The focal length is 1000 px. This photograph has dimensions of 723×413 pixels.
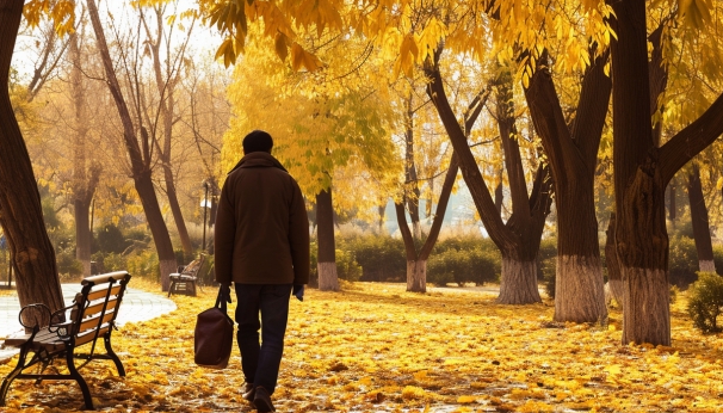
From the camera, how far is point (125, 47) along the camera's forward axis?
2718 cm

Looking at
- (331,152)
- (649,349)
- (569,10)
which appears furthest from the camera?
(331,152)

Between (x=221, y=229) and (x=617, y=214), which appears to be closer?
(x=221, y=229)

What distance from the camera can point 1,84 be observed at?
9.39 m

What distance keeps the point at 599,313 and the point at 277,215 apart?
9389 millimetres

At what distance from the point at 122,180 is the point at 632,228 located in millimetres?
32520

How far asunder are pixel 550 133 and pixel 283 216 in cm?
799

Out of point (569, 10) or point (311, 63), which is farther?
point (569, 10)

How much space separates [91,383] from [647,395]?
4.68 metres

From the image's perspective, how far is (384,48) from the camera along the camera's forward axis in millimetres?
8759

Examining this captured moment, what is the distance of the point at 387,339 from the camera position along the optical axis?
1348cm

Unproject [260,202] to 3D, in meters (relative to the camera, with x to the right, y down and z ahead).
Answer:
(-0.74, -0.03, 7.35)

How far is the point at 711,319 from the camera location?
48.1 ft

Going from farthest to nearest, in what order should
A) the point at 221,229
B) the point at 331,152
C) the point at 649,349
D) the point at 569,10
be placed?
1. the point at 331,152
2. the point at 569,10
3. the point at 649,349
4. the point at 221,229

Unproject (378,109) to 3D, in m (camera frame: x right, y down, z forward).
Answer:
(0.46, -2.60, 26.63)

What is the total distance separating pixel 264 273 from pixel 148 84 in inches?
1438

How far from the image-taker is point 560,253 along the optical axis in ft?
51.2

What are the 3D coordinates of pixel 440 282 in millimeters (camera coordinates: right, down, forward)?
(2937, 2804, 36988)

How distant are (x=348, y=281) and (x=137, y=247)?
63.6 feet

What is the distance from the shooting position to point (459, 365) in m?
10.6

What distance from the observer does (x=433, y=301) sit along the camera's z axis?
2416cm

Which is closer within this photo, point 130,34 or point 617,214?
point 617,214

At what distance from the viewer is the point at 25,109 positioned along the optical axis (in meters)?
30.2
